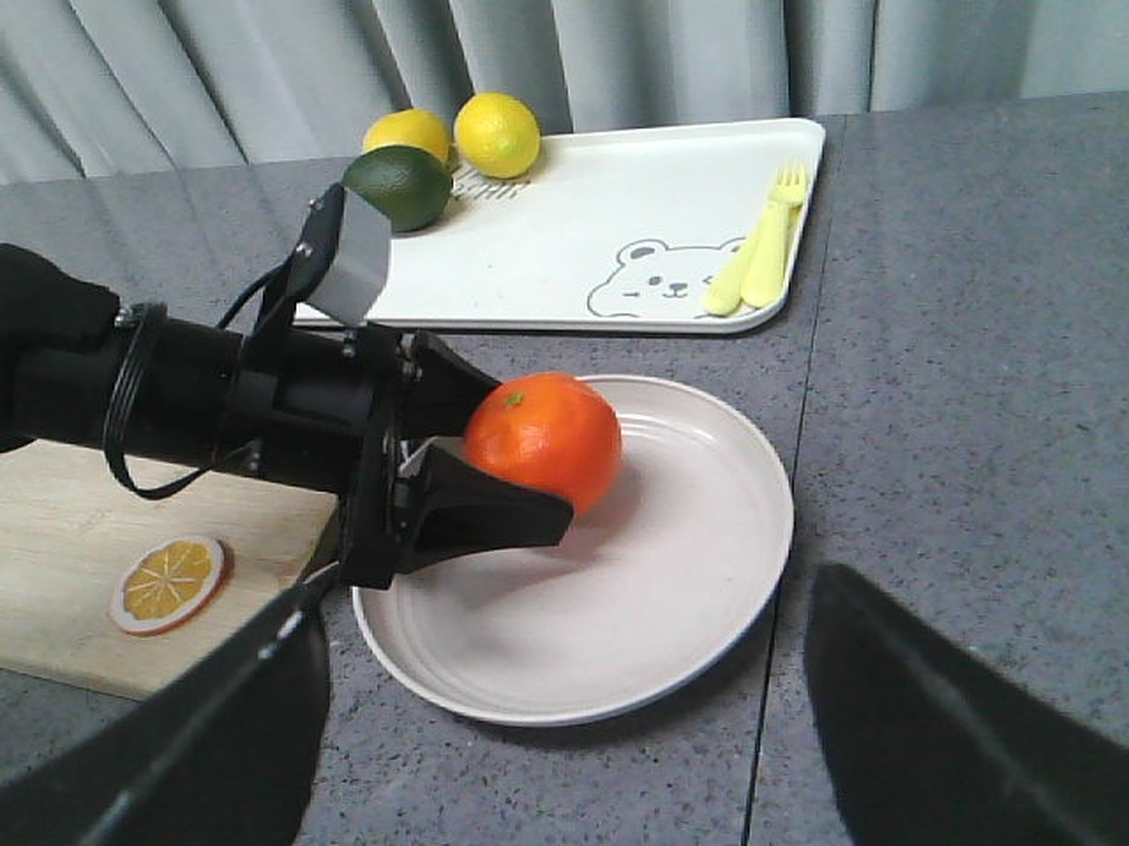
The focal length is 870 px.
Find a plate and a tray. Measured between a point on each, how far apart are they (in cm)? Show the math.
Plate: pixel (706, 584), depth ≈ 36.5 cm
Tray: pixel (583, 238), depth ≈ 62.1 cm
Difference in the image plane ≈ 19.9 cm
Depth difference = 62.1 − 36.5 = 25.6 cm
Straight-line distance = √(difference in the image plane² + depth difference²) = √(19.9² + 25.6²) = 32.4 cm
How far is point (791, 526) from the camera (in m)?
0.35
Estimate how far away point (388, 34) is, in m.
0.77
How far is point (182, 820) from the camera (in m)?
0.07
